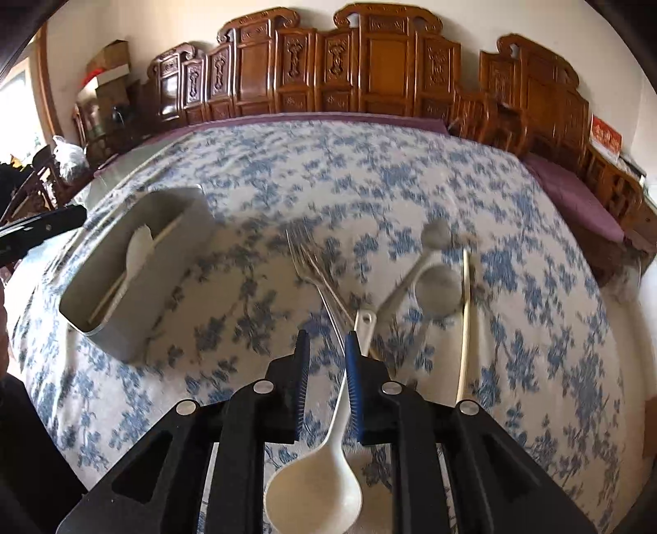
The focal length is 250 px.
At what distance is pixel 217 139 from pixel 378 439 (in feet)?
2.328

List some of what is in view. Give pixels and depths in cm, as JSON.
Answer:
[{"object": "white ladle", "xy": [324, 480], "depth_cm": 11.7}, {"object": "chopstick", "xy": [466, 324], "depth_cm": 18.7}]

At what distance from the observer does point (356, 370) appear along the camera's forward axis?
9.2 cm

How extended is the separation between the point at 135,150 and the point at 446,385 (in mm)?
1156

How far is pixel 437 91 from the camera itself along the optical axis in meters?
0.860

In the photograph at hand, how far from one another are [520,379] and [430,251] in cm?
15.6

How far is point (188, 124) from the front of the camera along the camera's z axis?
1255 millimetres

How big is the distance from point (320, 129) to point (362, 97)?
0.713 metres

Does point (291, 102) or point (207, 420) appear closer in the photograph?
point (207, 420)

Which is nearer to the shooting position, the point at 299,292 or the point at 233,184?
the point at 299,292

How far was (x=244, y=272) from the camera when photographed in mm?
239

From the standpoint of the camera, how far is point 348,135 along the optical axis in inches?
19.12

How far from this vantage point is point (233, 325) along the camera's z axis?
0.201m

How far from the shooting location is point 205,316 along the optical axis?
0.207 meters

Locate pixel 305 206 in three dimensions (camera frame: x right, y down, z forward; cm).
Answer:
(-2.7, -8.9, 30.8)

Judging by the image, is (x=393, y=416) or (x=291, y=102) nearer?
(x=393, y=416)

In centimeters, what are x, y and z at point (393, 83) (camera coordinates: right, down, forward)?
(31.2, -90.9, 89.8)

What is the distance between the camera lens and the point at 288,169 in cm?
38.0
